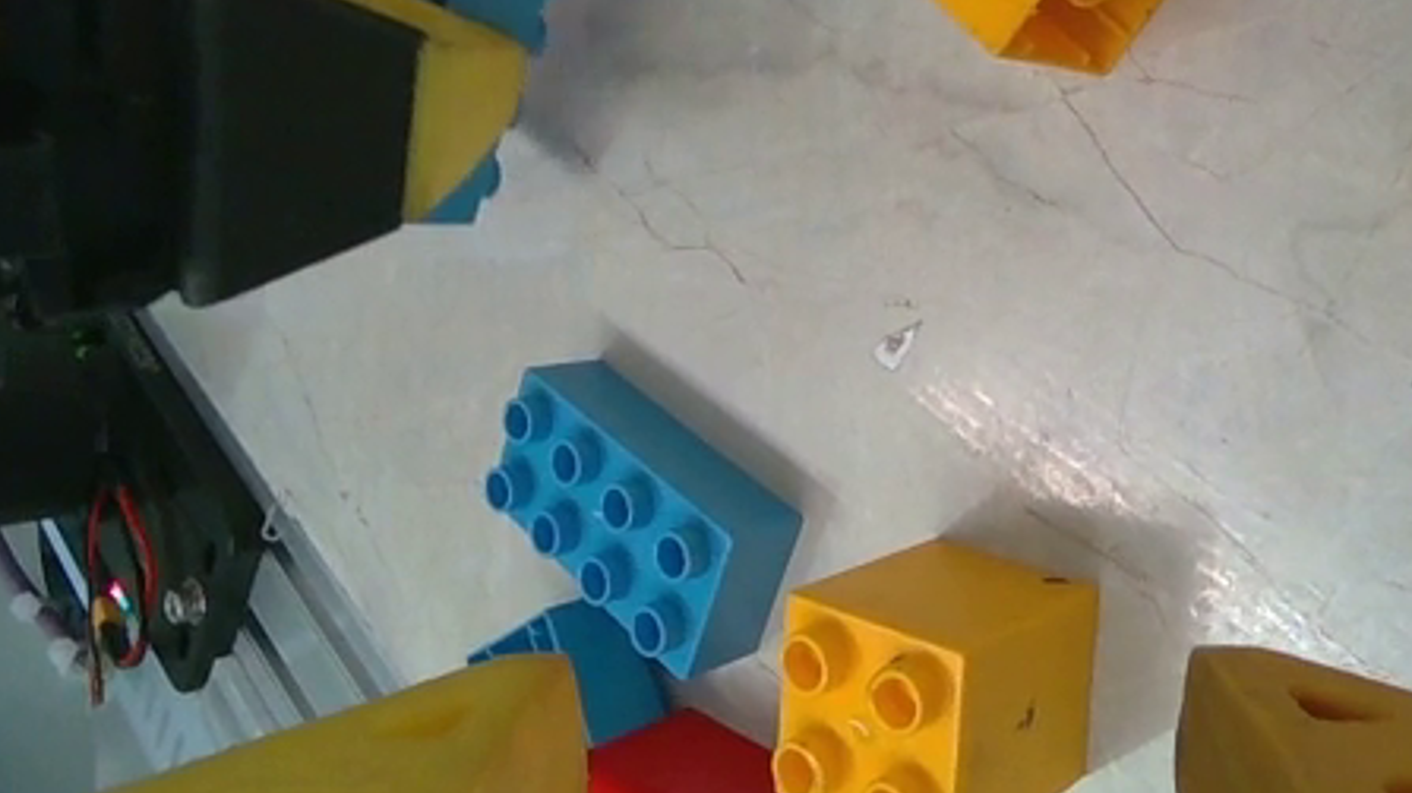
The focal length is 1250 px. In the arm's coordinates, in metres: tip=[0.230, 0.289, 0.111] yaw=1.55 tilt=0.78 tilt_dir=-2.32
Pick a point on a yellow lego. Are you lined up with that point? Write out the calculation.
Yellow lego: pixel (936, 709)
Spot straight below the gripper: (1302, 516)
Gap right in the picture ~ -0.038 m
Gap up in the picture ~ -0.024 m
Picture right, in the arm's axes = (cos(yaw), sin(yaw)) = (cos(1.55), sin(1.55)) = (0.021, 1.000)
Picture up, in the arm's axes = (-sin(yaw), cos(yaw)) = (-1.000, 0.021)
Move = gap right * picture right + gap up * picture up = -0.038 * (0.021, 1.000) + (-0.024) * (-1.000, 0.021) = (0.023, -0.039) m
Goal = tip + move = (0.230, 0.289) + (0.023, -0.039) = (0.253, 0.250) m
Distance to move = sqrt(0.023**2 + (-0.039)**2) = 0.045 m
Lined up (within 0.02 m)? 0.045 >= 0.02, so no
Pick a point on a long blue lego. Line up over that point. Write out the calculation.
Long blue lego: pixel (645, 510)
Spot straight below the gripper: (1302, 516)
Gap right in the picture ~ -0.114 m
Gap up in the picture ~ -0.007 m
Picture right, in the arm's axes = (cos(yaw), sin(yaw)) = (cos(1.55), sin(1.55)) = (0.021, 1.000)
Picture up, in the arm's axes = (-sin(yaw), cos(yaw)) = (-1.000, 0.021)
Move = gap right * picture right + gap up * picture up = -0.114 * (0.021, 1.000) + (-0.007) * (-1.000, 0.021) = (0.005, -0.114) m
Goal = tip + move = (0.230, 0.289) + (0.005, -0.114) = (0.235, 0.175) m
Distance to move = sqrt(0.005**2 + (-0.114)**2) = 0.114 m
Lined up already (within 0.02 m)? 0.114 >= 0.02, so no
